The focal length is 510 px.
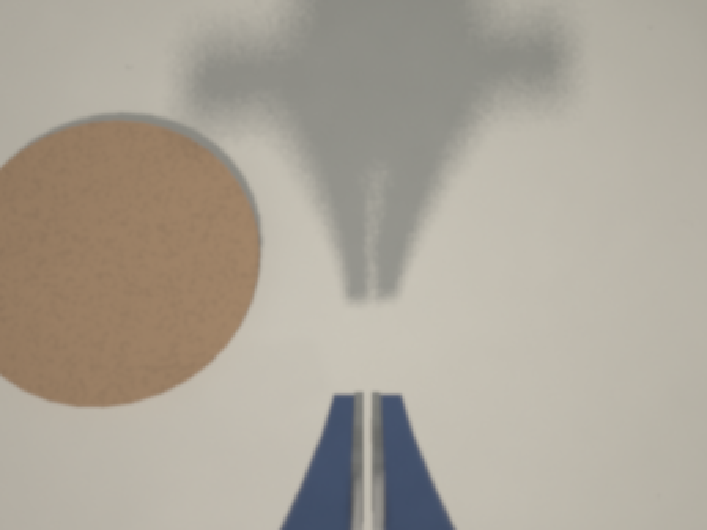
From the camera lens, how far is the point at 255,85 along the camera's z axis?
18.1cm

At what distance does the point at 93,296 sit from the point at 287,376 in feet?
0.216

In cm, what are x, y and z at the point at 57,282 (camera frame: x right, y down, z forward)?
(-9.3, 0.5, 16.1)

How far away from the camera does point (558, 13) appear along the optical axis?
0.196 meters

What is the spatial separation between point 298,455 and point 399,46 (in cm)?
14.9

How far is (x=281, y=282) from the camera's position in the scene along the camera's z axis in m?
0.171

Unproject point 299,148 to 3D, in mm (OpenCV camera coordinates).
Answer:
(-19, -42, 179)

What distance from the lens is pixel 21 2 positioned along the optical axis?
0.584 feet

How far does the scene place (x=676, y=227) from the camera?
0.187 meters

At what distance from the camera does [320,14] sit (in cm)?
18.7

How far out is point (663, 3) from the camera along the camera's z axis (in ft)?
0.660

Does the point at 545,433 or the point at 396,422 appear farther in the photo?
the point at 545,433

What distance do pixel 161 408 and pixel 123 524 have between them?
0.112ft

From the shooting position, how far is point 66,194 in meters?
0.166

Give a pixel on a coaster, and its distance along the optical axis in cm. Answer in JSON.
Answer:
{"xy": [106, 265], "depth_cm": 16.3}
